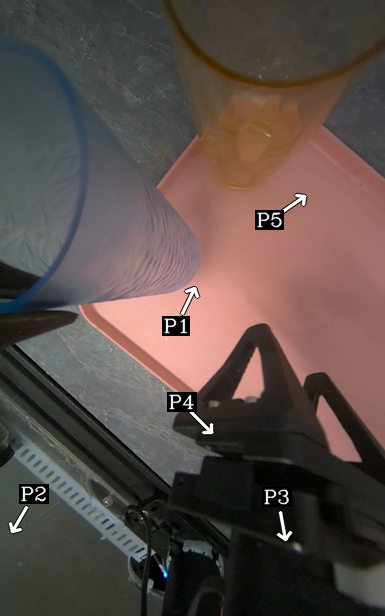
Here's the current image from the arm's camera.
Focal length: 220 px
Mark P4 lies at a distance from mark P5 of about 0.210 meters.
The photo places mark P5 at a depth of 0.200 meters.
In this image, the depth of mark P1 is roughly 0.228 meters.
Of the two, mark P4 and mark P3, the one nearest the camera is mark P3.
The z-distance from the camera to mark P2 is 0.321 meters.
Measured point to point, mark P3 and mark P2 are 0.462 meters apart.
